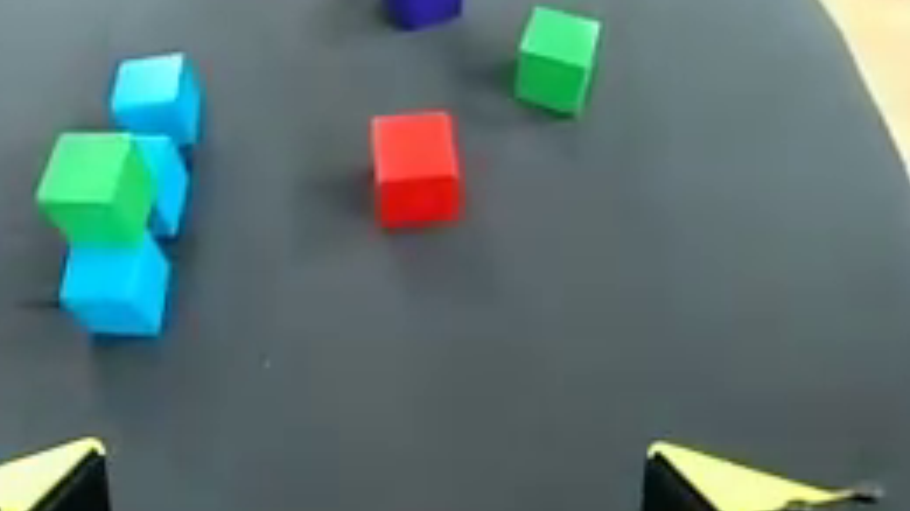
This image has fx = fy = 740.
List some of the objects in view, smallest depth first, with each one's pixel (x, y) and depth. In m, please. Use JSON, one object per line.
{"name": "green cube", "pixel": [96, 190], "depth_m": 0.234}
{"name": "blue cube", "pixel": [113, 292], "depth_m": 0.245}
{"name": "red cube", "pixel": [414, 159], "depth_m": 0.268}
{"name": "blue cube", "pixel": [169, 169], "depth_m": 0.285}
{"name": "green cube", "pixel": [558, 50], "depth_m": 0.295}
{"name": "blue cube", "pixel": [159, 96], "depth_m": 0.296}

